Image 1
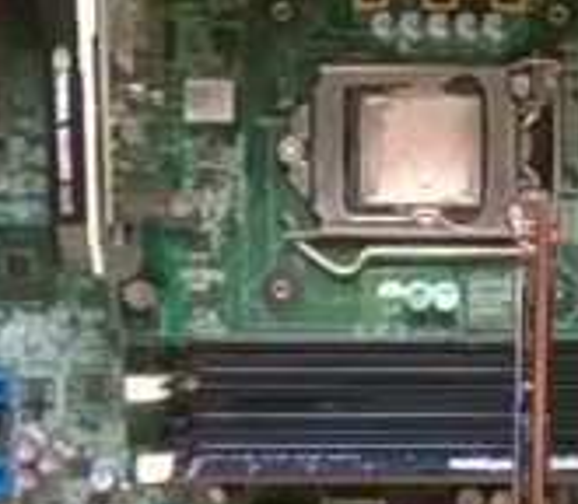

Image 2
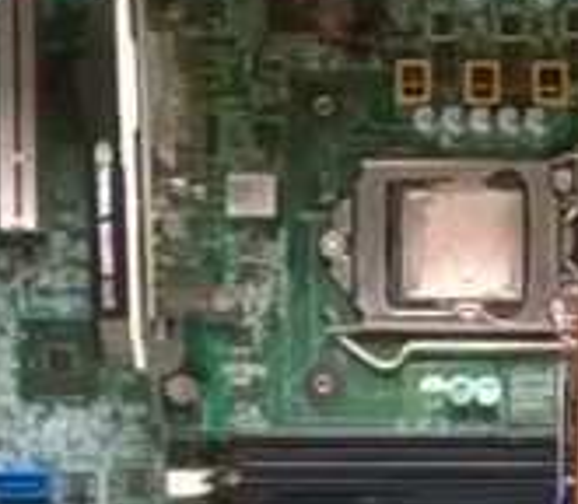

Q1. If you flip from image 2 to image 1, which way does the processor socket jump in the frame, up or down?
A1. Up.

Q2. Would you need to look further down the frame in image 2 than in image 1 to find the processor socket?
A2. Yes.

